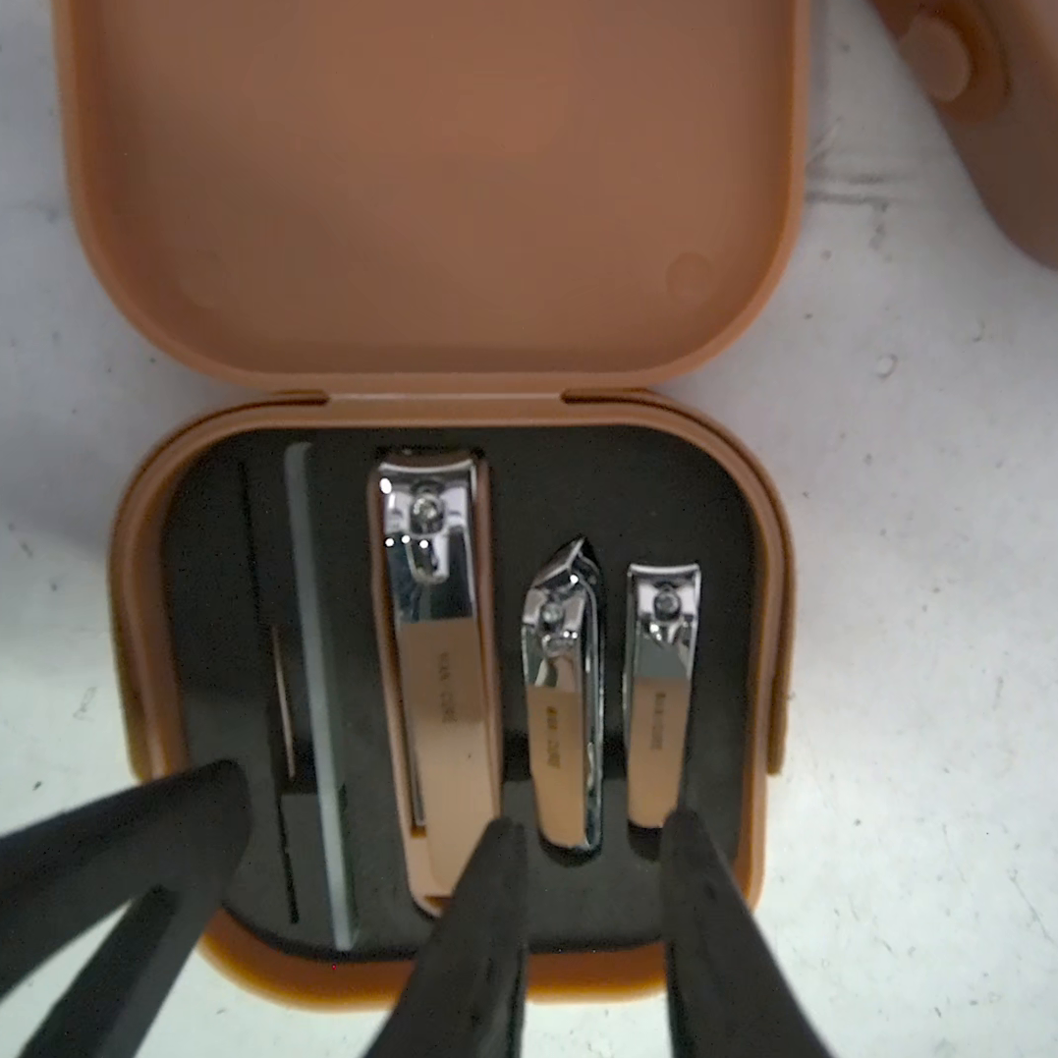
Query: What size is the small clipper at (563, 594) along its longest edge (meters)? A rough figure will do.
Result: about 0.06 m
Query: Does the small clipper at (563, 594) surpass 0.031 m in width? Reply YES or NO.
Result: NO
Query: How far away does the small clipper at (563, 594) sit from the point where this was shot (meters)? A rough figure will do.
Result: about 0.11 m
